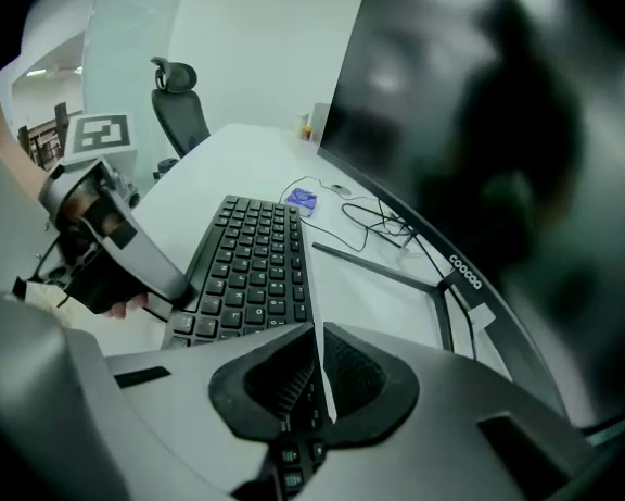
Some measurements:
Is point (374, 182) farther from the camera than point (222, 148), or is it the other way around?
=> point (222, 148)
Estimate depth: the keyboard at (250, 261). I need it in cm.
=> 17.5
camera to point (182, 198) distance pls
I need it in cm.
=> 25.9
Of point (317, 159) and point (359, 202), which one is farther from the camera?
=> point (317, 159)
